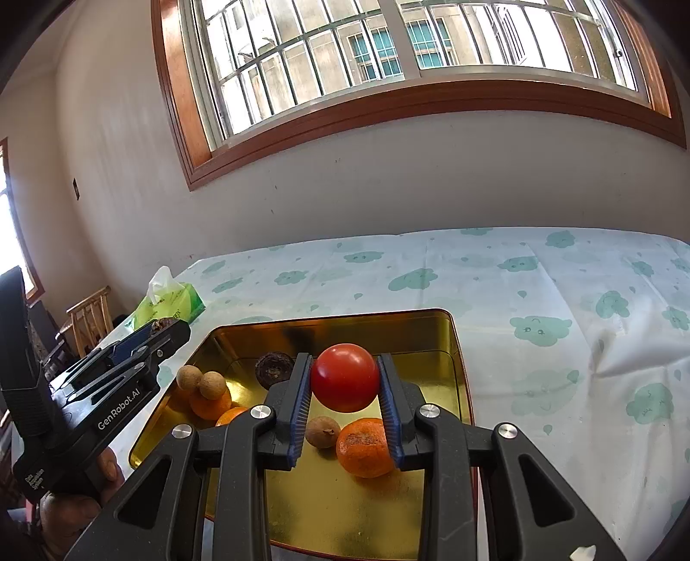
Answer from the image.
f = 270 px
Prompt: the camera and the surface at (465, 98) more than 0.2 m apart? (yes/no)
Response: Yes

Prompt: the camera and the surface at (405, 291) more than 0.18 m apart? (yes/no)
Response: Yes

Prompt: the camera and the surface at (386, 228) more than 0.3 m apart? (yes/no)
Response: Yes

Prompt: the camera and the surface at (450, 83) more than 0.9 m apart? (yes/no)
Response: No

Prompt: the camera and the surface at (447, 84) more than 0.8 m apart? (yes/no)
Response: No

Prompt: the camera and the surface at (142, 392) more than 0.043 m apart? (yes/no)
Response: Yes

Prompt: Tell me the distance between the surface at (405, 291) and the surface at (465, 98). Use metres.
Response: 0.414 m

